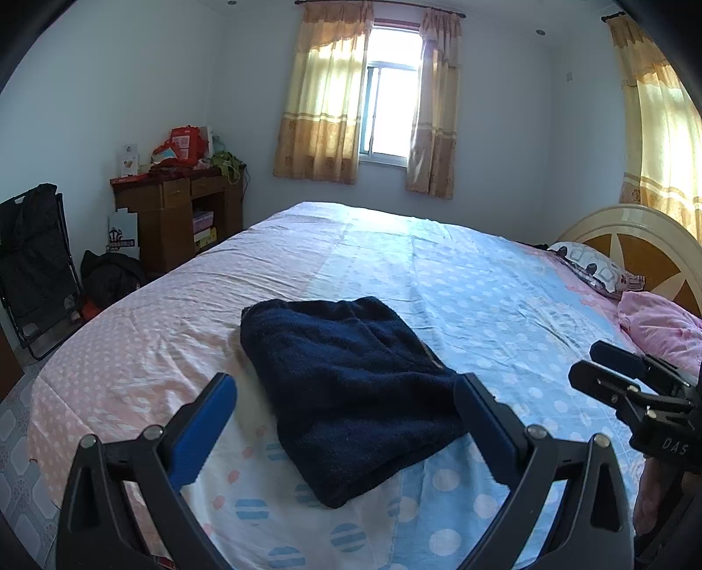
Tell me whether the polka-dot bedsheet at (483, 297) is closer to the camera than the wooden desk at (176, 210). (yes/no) Yes.
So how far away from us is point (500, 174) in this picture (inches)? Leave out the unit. 74.4
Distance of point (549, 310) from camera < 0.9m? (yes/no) Yes.
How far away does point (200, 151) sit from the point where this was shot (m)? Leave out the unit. 1.883
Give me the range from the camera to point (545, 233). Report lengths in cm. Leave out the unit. 179.5
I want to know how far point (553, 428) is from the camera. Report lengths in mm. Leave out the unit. 161
